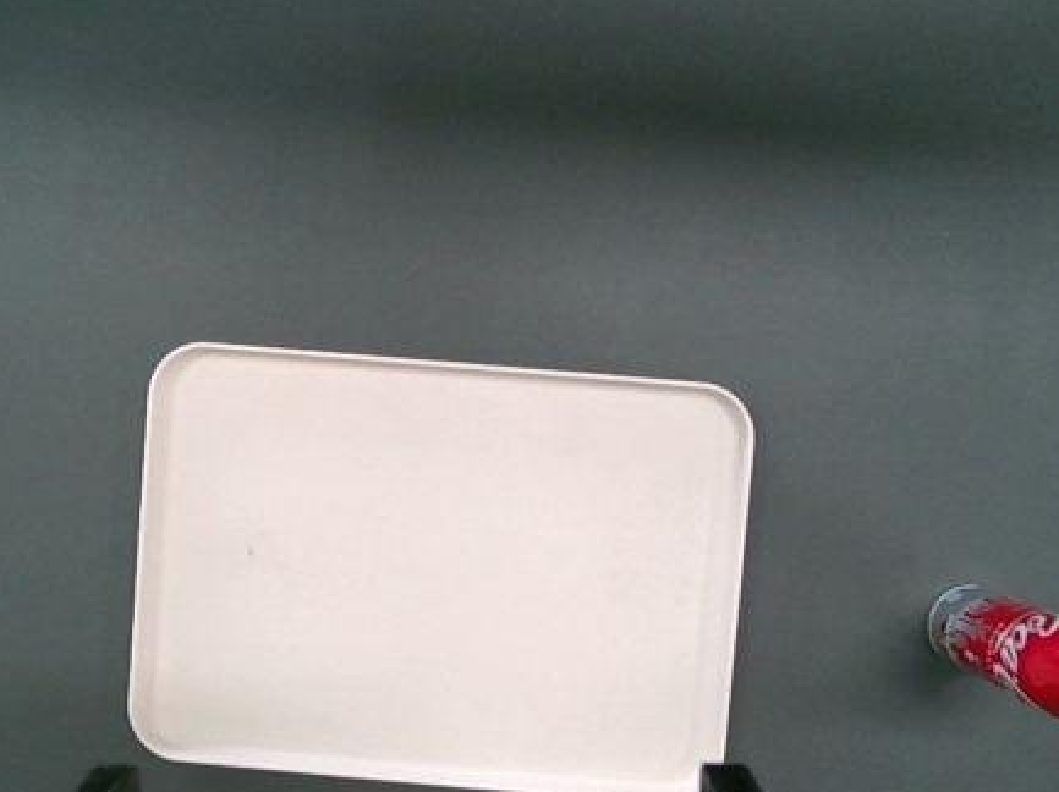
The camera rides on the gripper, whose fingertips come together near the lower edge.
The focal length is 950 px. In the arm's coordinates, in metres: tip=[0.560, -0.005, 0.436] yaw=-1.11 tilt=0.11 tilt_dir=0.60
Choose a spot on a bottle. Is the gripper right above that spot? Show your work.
Bottle: pixel (1050, 658)
Spot straight below the gripper: (470, 529)
Error right in the picture ≈ 0.290 m
Error up in the picture ≈ -0.058 m
Picture right, in the arm's axes = (cos(yaw), sin(yaw)) = (cos(-1.11), sin(-1.11)) = (0.445, -0.896)
Picture up, in the arm's axes = (-sin(yaw), cos(yaw)) = (0.896, 0.445)
Move = error right * picture right + error up * picture up = 0.290 * (0.445, -0.896) + (-0.058) * (0.896, 0.445) = (0.077, -0.286) m
Target = tip + move = (0.560, -0.005) + (0.077, -0.286) = (0.637, -0.291) m
Distance to move = sqrt(0.077^2 + (-0.286)^2) = 0.296 m
Lined up (within 0.02 m)? 0.296 >= 0.02, so no
